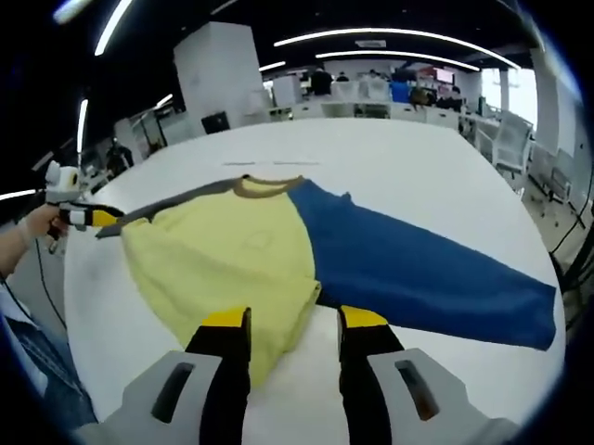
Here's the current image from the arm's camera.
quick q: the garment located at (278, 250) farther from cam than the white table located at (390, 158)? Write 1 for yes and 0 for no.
0
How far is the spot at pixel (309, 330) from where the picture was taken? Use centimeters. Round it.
14 cm
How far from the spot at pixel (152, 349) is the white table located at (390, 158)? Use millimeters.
500 mm
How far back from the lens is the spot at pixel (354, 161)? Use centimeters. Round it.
38 cm
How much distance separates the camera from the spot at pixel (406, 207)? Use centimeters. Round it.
23 cm
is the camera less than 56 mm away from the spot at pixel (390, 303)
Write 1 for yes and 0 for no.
0
